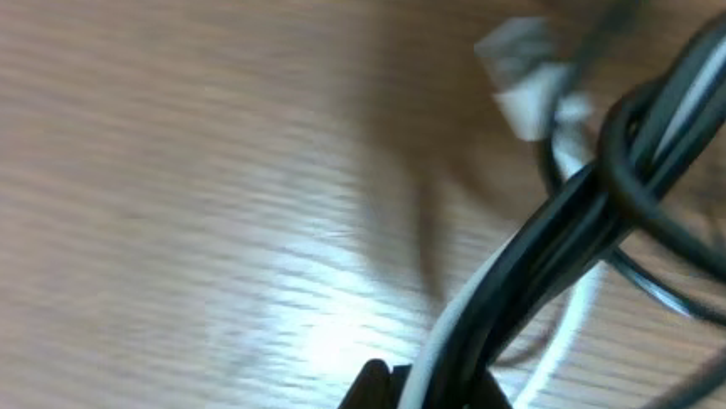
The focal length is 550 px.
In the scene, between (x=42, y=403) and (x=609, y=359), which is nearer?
(x=609, y=359)

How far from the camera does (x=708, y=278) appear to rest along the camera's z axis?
131 millimetres

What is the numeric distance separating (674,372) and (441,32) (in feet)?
0.361

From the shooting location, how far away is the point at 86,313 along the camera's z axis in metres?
0.163

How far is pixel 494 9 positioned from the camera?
0.130m

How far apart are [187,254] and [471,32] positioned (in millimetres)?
95

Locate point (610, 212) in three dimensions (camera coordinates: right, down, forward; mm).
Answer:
(45, 2, 94)

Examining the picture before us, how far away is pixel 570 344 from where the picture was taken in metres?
0.143

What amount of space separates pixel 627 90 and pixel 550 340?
0.225 feet

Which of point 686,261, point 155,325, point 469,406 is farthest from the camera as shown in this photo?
point 155,325

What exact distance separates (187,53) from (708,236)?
0.142 metres

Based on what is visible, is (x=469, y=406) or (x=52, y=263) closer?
(x=469, y=406)

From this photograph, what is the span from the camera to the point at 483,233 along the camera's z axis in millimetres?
141

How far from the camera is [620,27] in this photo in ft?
0.414

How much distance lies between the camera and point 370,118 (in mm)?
140

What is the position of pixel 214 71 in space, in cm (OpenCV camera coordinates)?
(-3.7, -3.4, 14.4)

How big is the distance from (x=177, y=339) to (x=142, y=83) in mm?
70

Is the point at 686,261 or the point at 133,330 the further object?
the point at 133,330

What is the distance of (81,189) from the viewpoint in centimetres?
15.6

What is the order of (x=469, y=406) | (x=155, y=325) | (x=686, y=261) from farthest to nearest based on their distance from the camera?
(x=155, y=325) → (x=686, y=261) → (x=469, y=406)

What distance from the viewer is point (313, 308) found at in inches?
5.99

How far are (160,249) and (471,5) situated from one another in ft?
0.342

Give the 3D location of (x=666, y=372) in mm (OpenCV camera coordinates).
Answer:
(83, 46, 140)
